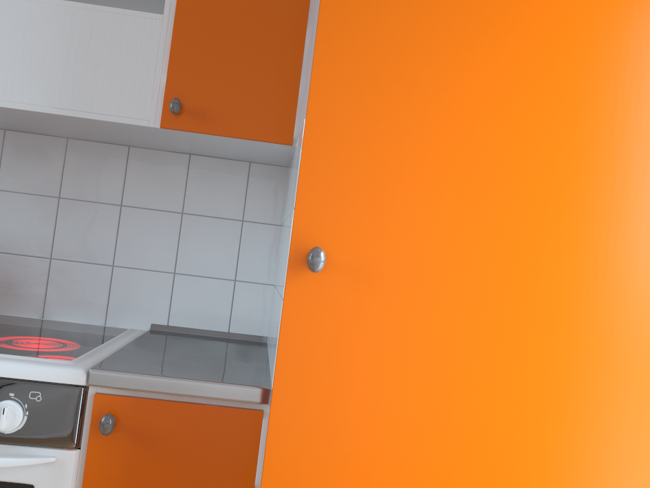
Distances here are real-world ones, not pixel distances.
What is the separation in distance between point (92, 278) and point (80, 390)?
0.71 m

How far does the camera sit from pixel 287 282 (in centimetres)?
97

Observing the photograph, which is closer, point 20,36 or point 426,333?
point 426,333

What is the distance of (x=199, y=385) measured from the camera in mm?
1202

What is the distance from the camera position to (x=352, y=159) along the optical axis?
98cm

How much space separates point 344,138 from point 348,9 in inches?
8.3

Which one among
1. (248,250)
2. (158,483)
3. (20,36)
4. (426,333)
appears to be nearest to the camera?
(426,333)

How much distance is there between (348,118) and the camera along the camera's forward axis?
38.7 inches

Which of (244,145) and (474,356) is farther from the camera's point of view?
(244,145)

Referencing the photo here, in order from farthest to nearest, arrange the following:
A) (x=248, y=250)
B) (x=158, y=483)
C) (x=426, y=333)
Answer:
(x=248, y=250) > (x=158, y=483) > (x=426, y=333)

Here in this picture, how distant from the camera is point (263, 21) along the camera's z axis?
5.07 ft

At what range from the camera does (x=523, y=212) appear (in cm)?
98

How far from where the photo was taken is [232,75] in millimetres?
1532

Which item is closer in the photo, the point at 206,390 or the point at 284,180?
the point at 206,390

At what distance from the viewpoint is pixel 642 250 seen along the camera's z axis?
99cm

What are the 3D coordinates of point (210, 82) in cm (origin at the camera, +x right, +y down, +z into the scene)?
(-29, -41, 153)

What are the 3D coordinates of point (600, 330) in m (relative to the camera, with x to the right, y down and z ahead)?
(0.43, 0.14, 0.98)

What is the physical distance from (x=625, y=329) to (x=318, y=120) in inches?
23.2

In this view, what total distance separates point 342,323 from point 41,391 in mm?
630

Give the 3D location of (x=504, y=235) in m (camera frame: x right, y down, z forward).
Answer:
(0.29, -0.01, 0.98)

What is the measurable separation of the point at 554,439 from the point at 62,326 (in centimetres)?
130

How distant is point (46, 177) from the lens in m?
1.82

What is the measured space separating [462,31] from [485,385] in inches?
22.4
